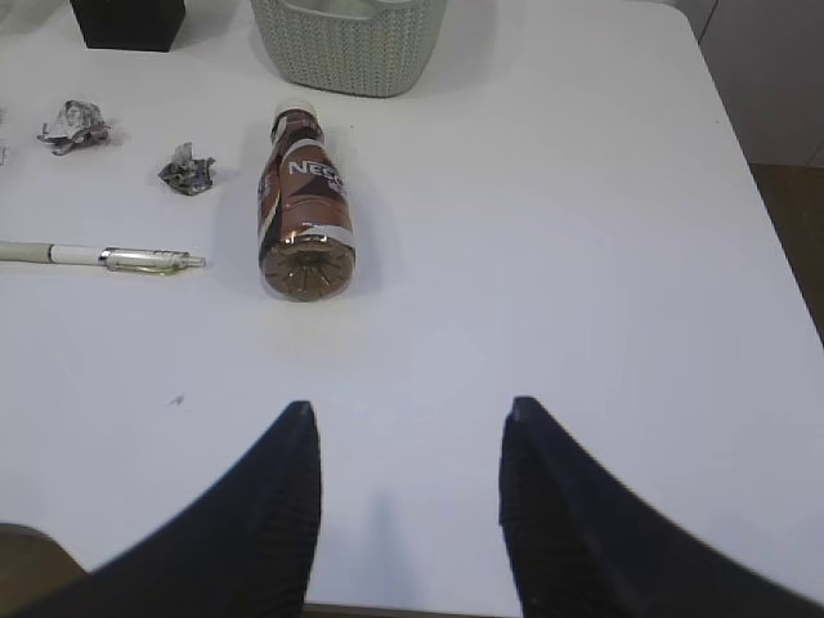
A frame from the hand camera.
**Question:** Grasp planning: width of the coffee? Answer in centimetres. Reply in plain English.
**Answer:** I'd put it at 5.5 centimetres.

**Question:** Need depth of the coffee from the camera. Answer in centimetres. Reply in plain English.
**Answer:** It's 37.4 centimetres away.

